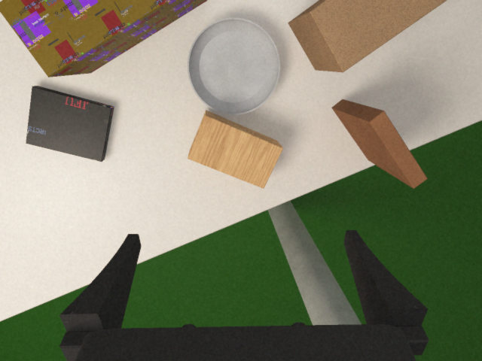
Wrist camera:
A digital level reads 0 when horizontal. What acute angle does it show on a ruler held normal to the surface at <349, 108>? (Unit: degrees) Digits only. 0
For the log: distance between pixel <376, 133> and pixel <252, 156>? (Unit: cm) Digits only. 15.6
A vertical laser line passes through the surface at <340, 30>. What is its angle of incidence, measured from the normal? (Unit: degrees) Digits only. 0
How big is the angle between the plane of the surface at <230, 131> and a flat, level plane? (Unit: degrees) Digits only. 1
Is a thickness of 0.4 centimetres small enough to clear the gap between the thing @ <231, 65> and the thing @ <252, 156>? yes
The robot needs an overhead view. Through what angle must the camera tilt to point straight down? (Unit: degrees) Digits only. 19
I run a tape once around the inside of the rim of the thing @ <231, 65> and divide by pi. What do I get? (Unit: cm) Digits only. 11.6
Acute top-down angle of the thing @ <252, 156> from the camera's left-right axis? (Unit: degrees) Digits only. 24
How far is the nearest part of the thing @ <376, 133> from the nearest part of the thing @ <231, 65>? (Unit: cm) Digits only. 9.1
